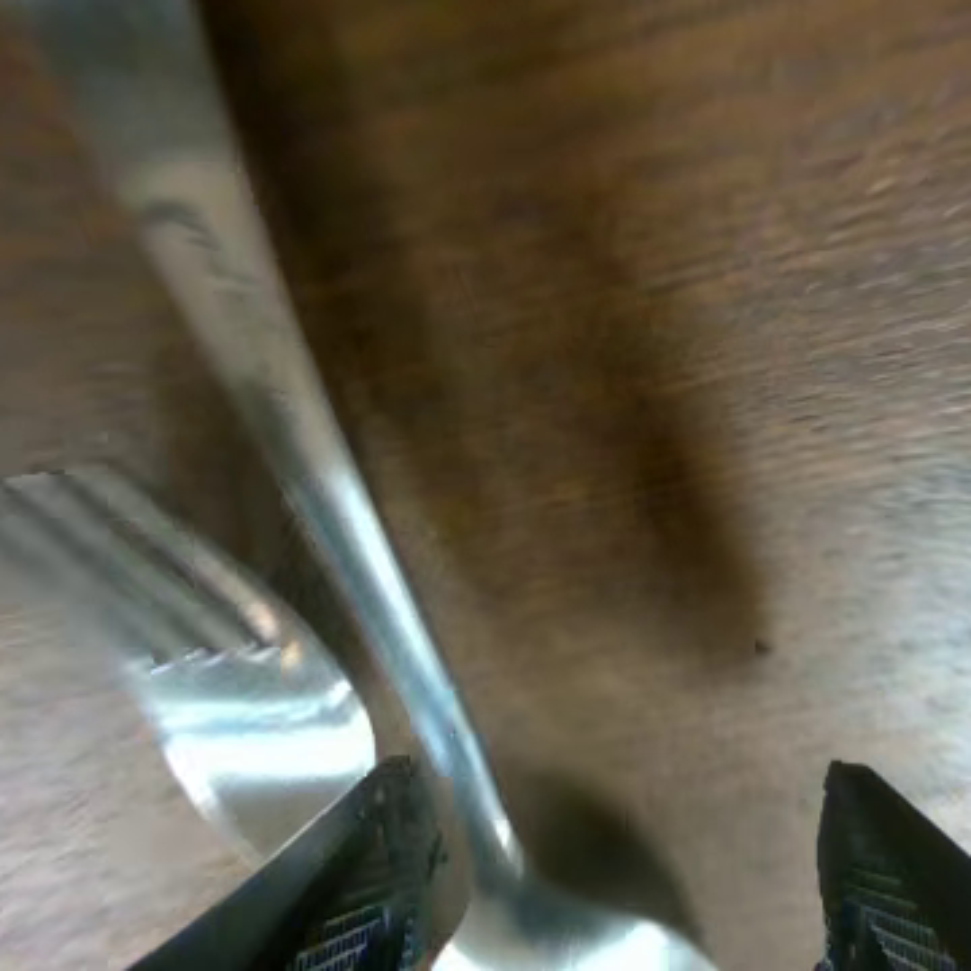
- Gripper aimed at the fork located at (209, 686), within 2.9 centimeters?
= no
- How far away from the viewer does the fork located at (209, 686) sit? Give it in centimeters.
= 11.0
